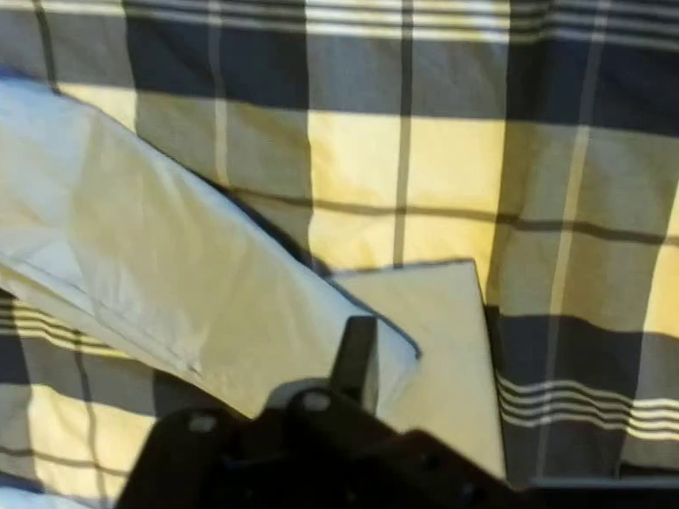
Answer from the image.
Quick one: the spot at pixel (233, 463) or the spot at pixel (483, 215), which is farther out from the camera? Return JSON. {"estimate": "spot at pixel (483, 215)"}
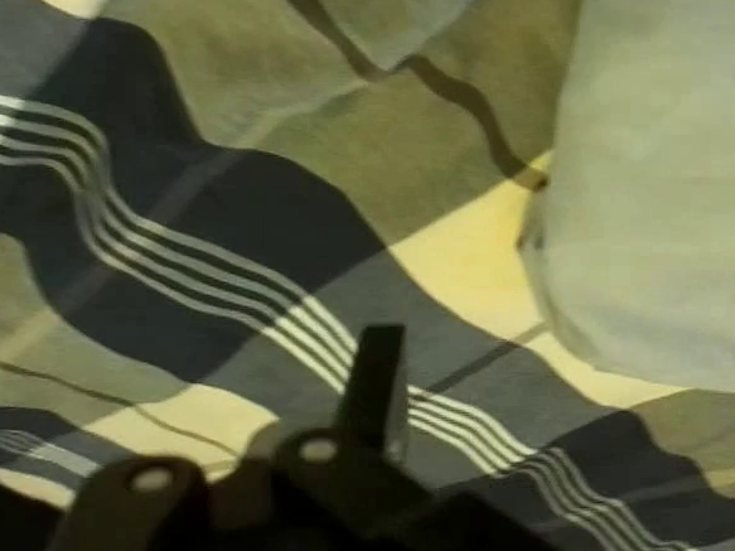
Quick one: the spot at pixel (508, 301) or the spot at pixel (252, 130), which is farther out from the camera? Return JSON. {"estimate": "spot at pixel (508, 301)"}
